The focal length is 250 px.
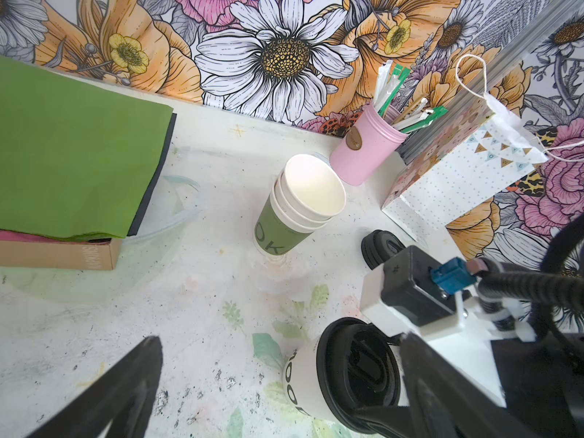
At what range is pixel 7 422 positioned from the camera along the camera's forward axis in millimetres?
193

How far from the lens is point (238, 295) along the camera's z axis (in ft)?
1.097

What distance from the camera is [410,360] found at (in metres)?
0.100

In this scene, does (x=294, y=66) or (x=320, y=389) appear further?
(x=294, y=66)

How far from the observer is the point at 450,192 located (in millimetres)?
516

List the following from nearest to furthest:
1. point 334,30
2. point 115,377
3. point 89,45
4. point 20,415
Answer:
point 115,377 < point 20,415 < point 89,45 < point 334,30

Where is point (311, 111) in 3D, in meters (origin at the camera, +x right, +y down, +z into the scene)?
(0.050, -0.261, 0.632)

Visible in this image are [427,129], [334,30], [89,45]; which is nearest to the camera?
[89,45]

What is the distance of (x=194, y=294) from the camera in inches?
12.13

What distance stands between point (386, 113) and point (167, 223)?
50.2 centimetres

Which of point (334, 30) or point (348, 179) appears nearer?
point (334, 30)

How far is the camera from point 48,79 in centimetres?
28.8

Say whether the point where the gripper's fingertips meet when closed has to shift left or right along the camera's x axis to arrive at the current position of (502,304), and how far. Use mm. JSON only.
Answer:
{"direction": "right", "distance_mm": 115}

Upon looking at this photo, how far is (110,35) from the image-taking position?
1.265 ft

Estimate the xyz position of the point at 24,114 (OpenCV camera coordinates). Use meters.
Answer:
(-0.308, -0.112, 0.267)

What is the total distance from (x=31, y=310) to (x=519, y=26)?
3.409 feet

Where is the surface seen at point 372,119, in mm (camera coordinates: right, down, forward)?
(162, -190, 499)

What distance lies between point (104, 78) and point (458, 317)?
23.61 inches

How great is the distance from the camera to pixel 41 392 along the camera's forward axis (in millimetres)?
209

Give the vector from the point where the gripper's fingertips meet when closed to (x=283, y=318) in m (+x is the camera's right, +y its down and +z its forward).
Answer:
(-0.008, 0.082, 0.254)

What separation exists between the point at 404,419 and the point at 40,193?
368mm

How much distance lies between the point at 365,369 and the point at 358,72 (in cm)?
58.0

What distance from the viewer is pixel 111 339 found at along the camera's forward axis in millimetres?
249

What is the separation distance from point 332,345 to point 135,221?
0.745 feet

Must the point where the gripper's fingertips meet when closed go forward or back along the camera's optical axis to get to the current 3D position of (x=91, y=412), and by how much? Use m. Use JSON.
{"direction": "back", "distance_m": 0.035}

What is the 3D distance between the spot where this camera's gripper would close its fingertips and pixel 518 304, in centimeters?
13.1

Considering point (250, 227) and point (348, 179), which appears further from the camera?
point (348, 179)
